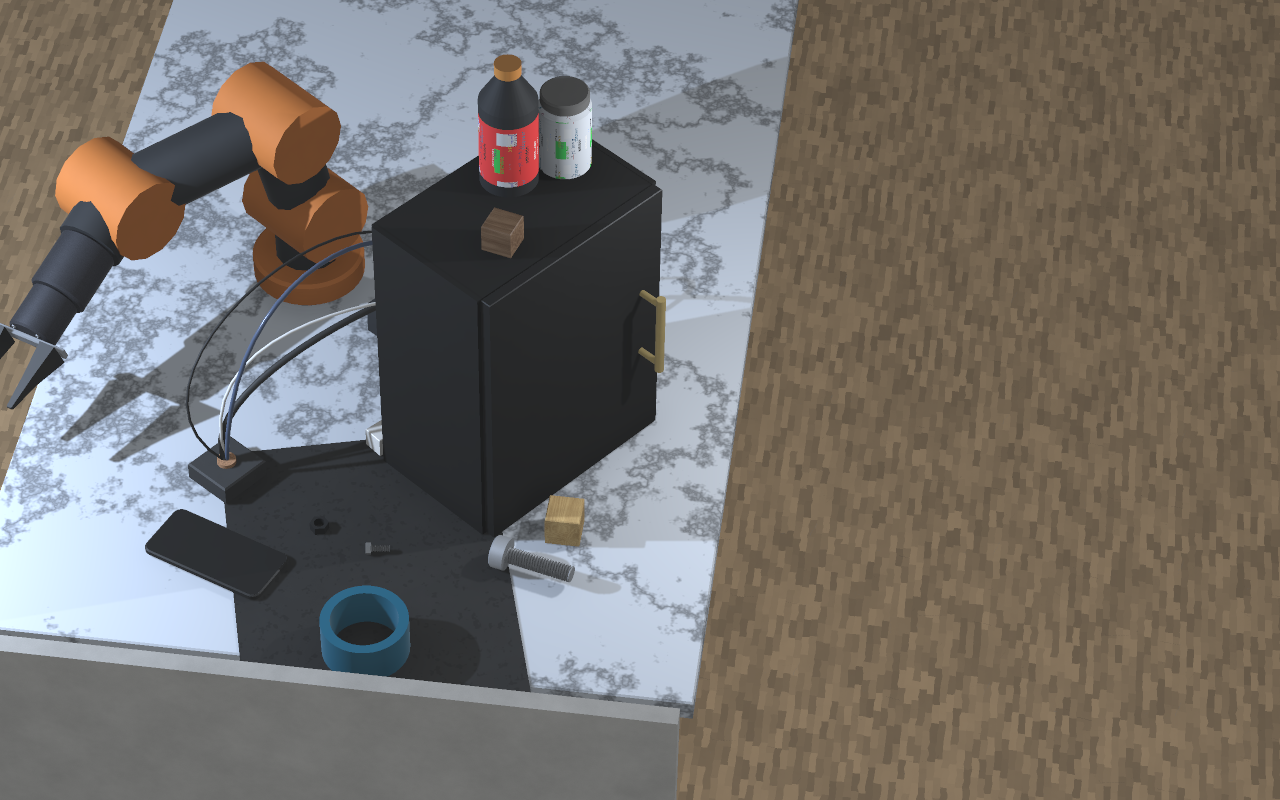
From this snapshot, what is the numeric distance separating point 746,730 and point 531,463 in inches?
34.68

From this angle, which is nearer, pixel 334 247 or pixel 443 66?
pixel 334 247

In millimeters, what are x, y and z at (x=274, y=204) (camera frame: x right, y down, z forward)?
(-439, -235, 4112)

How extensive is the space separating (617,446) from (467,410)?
0.279 m

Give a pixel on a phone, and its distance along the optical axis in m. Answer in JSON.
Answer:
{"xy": [217, 554], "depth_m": 3.886}

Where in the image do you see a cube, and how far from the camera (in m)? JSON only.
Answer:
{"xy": [564, 520], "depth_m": 3.891}

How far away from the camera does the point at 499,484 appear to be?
3.866m

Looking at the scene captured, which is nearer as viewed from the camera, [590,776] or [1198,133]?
[590,776]

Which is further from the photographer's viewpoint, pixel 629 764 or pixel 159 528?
pixel 159 528

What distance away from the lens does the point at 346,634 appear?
12.521 feet

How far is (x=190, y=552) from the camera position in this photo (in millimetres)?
3887

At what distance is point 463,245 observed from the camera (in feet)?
12.220

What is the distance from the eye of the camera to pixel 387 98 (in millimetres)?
4465

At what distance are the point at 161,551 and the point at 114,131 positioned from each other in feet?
5.694

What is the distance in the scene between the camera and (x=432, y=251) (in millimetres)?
3717

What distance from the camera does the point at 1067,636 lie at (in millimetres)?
4773

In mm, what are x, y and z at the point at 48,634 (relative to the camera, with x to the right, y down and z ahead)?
(-659, 261, 3813)

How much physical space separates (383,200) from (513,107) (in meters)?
0.659

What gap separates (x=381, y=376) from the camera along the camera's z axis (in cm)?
390.3
